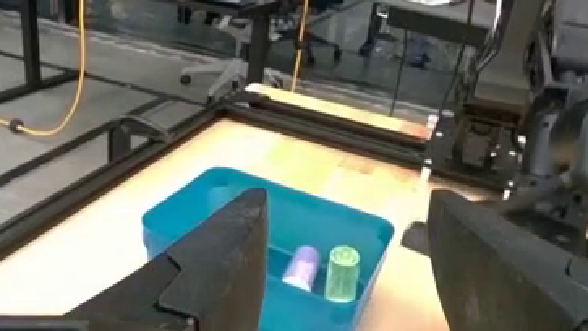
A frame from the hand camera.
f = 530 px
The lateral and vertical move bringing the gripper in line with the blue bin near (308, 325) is 0.5cm left and 21.0cm down.
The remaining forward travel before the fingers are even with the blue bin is 21.2cm.
